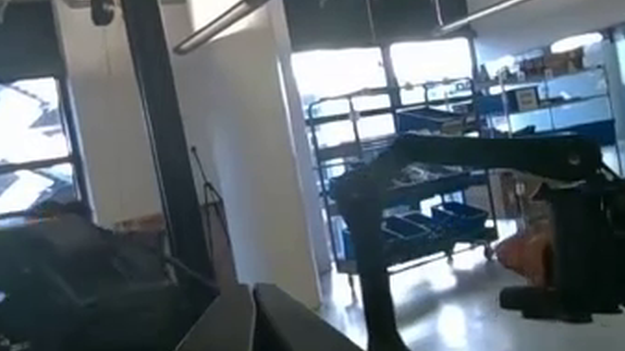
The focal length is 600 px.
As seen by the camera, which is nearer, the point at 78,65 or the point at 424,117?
the point at 78,65

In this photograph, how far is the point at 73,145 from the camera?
447.9 cm

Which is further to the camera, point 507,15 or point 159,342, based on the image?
point 507,15

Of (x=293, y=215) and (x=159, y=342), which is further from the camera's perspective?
(x=293, y=215)

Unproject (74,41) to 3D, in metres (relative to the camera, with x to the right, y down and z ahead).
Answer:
(-1.860, -1.059, 4.493)

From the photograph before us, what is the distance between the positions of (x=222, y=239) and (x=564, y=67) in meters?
3.474

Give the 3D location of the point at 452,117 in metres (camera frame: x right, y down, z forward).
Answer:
(1.262, -0.538, 5.920)

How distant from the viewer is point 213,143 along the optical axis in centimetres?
490.7

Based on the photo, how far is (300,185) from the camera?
15.786 feet

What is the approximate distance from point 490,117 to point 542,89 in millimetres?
499

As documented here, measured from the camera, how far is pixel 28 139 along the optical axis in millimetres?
4303

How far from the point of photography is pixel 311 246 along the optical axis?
4779 mm

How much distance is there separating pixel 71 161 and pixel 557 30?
4511mm

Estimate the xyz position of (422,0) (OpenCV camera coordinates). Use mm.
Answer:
(1029, -1693, 6145)

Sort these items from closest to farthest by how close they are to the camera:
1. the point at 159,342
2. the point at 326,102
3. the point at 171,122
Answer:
the point at 159,342 < the point at 171,122 < the point at 326,102

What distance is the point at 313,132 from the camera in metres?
5.330

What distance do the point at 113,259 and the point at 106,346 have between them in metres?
0.082

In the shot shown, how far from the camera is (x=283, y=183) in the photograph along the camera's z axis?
4.791 meters

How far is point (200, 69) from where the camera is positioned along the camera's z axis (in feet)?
16.027

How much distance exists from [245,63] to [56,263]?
4.526 meters

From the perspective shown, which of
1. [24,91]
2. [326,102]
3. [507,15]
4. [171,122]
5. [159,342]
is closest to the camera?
[159,342]

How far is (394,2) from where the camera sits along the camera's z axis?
597.4 cm

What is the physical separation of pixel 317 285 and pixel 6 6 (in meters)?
3.261
